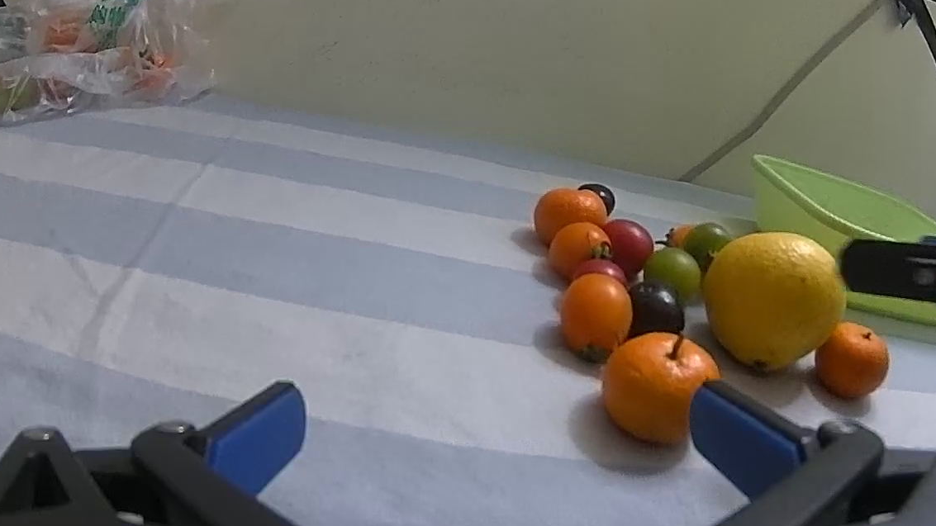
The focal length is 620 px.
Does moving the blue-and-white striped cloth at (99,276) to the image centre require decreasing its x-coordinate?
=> No.
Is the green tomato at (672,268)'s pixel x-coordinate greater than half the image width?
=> Yes.
